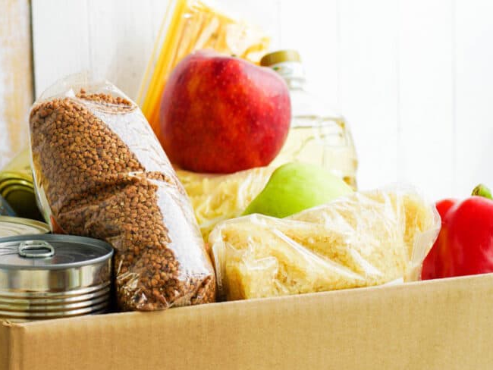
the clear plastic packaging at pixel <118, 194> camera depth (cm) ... 66.0
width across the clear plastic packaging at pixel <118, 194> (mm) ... 78
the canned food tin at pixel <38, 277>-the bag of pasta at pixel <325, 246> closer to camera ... canned food tin
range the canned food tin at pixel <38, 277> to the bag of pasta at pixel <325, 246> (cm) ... 19.1
